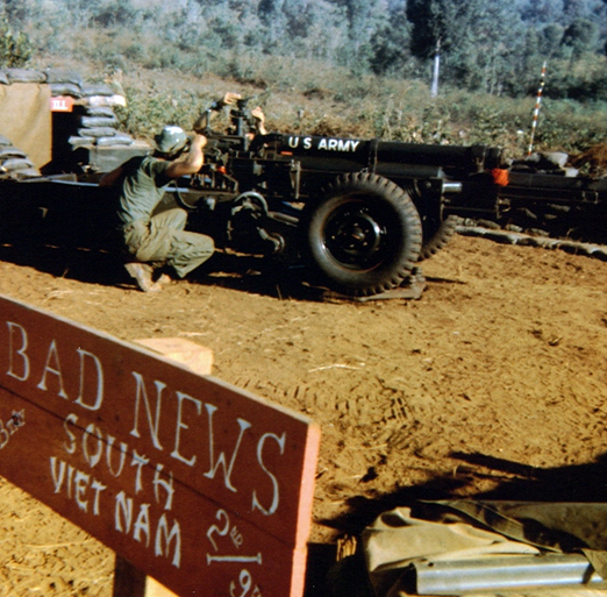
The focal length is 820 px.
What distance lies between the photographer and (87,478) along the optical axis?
1.69m

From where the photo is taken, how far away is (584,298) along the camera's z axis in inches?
308

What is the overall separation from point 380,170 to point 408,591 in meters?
5.91

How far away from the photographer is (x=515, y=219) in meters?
11.1

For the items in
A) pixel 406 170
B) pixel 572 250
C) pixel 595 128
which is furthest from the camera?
pixel 595 128

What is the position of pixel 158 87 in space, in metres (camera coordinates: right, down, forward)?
(-3.97, -5.77, 22.60)

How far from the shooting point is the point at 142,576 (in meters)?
1.65

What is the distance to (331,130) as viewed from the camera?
17086 mm

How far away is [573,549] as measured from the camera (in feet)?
7.63

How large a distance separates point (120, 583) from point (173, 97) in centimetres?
2011

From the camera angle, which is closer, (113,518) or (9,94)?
(113,518)

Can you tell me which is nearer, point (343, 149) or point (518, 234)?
point (343, 149)

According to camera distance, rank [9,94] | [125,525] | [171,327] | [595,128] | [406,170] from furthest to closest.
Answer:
[595,128], [9,94], [406,170], [171,327], [125,525]

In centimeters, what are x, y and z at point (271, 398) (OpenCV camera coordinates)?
(-19, 59, 487)

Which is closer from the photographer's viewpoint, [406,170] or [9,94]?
[406,170]

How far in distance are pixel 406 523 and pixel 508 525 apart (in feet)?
1.00

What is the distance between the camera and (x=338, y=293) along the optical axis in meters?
7.31

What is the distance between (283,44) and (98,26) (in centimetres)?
806

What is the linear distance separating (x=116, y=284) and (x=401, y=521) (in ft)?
17.9

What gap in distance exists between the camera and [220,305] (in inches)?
275

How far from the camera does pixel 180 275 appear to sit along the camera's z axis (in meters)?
7.54

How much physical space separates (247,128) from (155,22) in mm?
32899

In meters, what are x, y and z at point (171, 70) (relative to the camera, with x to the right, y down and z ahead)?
(-4.19, -7.22, 26.15)
